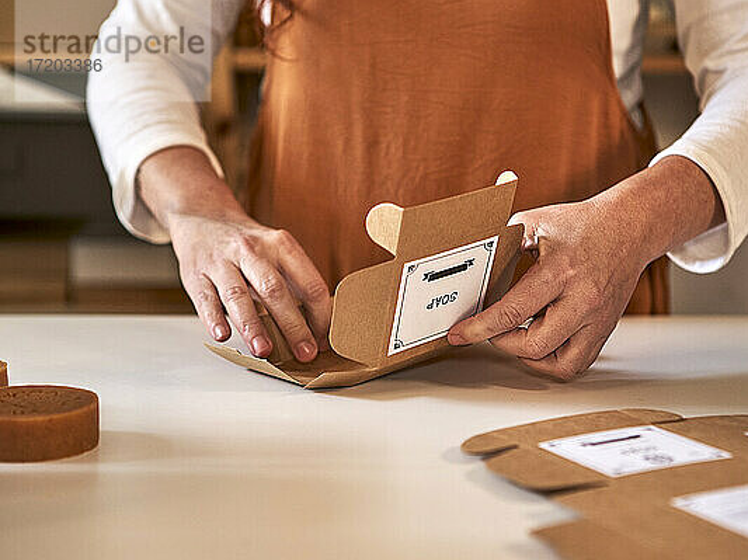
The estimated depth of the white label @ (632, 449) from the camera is 30.3 inches.
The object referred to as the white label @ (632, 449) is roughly 3.6 inches long.
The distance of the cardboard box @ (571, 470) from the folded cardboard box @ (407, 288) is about 7.0 inches.
